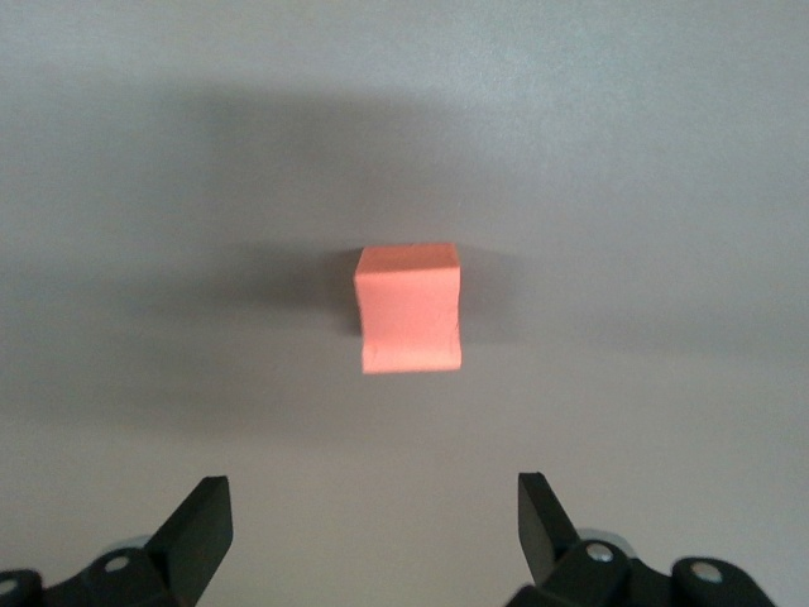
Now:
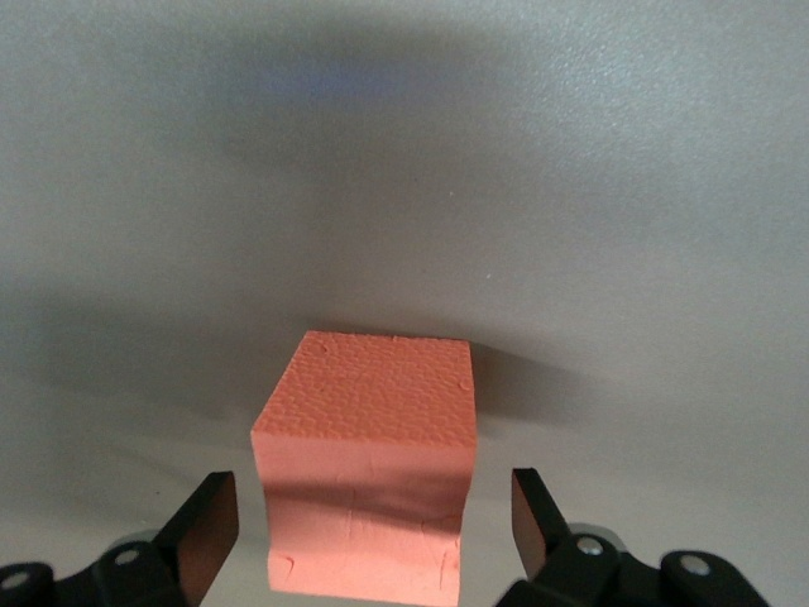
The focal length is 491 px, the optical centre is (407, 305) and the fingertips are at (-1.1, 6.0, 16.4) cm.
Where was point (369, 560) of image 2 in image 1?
[412, 345]
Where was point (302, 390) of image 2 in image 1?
[372, 264]
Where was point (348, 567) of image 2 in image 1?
[402, 350]
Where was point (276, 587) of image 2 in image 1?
[366, 370]
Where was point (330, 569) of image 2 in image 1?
[394, 354]
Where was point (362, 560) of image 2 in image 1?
[409, 345]
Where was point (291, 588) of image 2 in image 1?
[374, 369]
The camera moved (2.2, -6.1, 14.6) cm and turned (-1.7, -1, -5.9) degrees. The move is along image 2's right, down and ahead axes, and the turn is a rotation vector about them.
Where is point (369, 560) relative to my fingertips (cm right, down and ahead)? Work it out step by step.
Match in image 1: (412, 345)
Lens distortion: small
Without the rotation = (412, 345) rotated by (1.7, 1, 5.9) degrees = (417, 331)
Parallax in y = 331 - 560 = -229 px
Pixels from centre = 331 - 305 = 26 px
Depth = (focal length * move down - pixels from centre * move ahead) / parallax = (491 * (-6.1) - 26 * 14.6) / (-229) = (-2995.1 - 379.6) / (-229) = -3374.7 / (-229) = 14.7 cm
Right of the camera = (x - centre x) * depth / focal length = (369 - 407) * 14.7 / 491 = -1.1 cm
Down from the camera = (y - centre y) * depth / focal length = (560 - 305) * 14.7 / 491 = 7.6 cm
From the fingertips = (right, down, depth) - fingertips = (-1.1, 7.6, 14.7) - (-1.1, 6.0, 16.4) = (0.0, 1.6, -1.7) cm
Would closing now pinch that exact spot? maybe
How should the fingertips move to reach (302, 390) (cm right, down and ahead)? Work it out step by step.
Match in image 1: (372, 264)
Lens distortion: small
Without the rotation = (372, 264) rotated by (1.7, 1, 5.9) degrees = (386, 246)
Parallax in y = 246 - 390 = -144 px
Pixels from centre = 246 - 305 = -59 px
Depth = (focal length * move down - pixels from centre * move ahead) / parallax = (491 * (-6.1) - (-59) * 14.6) / (-144) = (-2995.1 - (-861.4)) / (-144) = -2133.7 / (-144) = 14.8 cm
Right of the camera = (x - centre x) * depth / focal length = (302 - 407) * 14.8 / 491 = -3.2 cm
Down from the camera = (y - centre y) * depth / focal length = (390 - 305) * 14.8 / 491 = 2.6 cm
From the fingertips = (right, down, depth) - fingertips = (-3.2, 2.6, 14.8) - (-1.1, 6.0, 16.4) = (-2.1, -3.4, -1.6) cm
Would closing now pinch that exact spot? no
